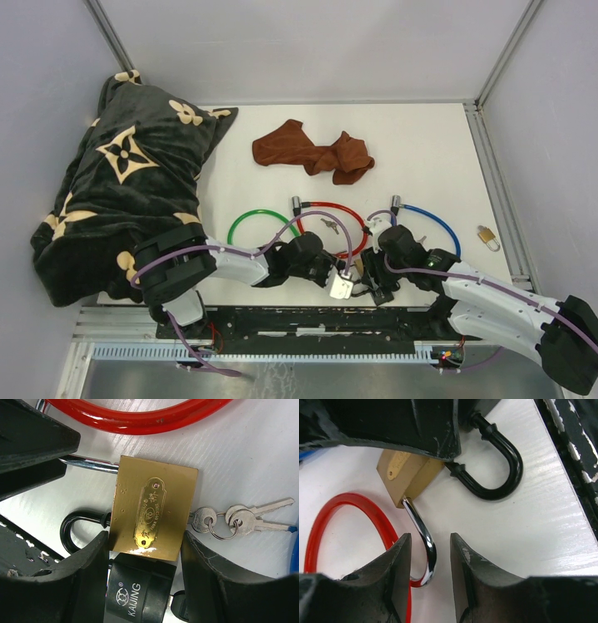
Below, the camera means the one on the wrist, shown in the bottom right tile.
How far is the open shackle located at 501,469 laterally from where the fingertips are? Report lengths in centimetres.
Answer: Right by 4.9 centimetres
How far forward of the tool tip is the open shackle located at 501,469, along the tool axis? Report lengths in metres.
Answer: 0.030 metres
